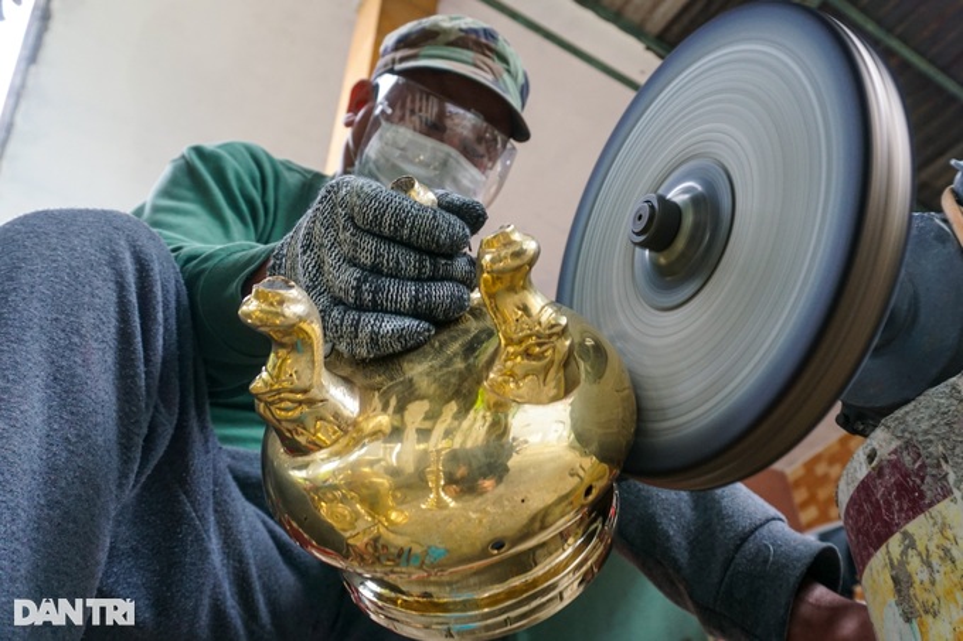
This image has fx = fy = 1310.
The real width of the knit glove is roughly 0.11 metres.
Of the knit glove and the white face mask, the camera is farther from the white face mask.
